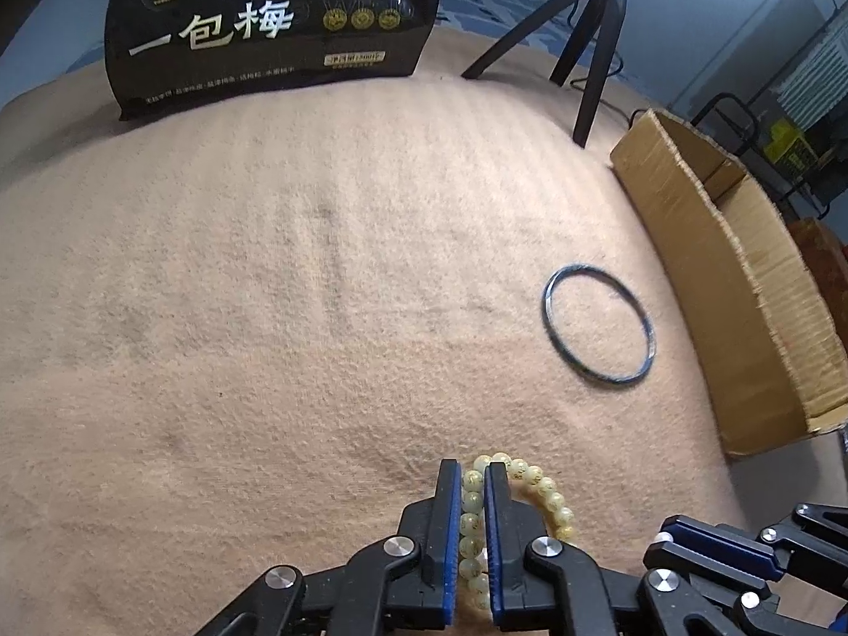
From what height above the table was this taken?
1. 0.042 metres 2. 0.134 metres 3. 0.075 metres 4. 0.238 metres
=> 2.
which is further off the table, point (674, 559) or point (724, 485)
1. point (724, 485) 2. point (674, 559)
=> 2.
